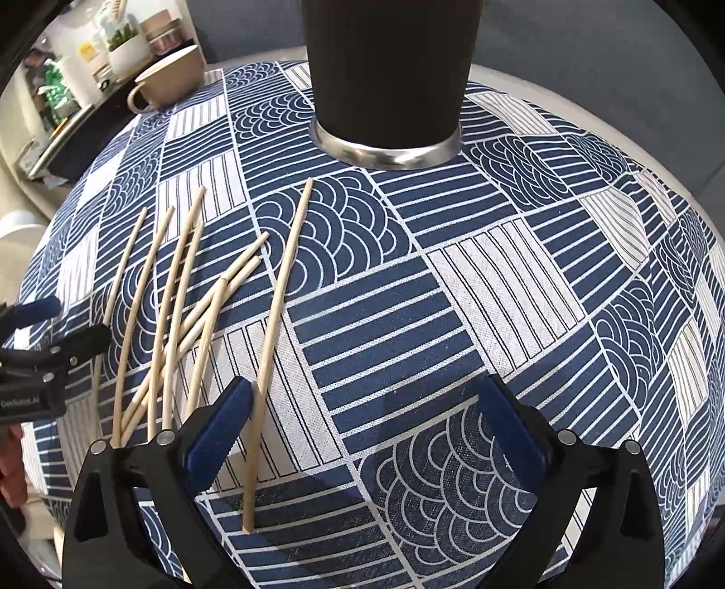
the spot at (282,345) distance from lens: 4.8 in
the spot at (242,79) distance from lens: 9.8 in
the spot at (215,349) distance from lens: 4.8 in
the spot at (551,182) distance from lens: 6.4 in
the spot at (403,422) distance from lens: 4.3 in
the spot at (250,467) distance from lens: 4.0 in
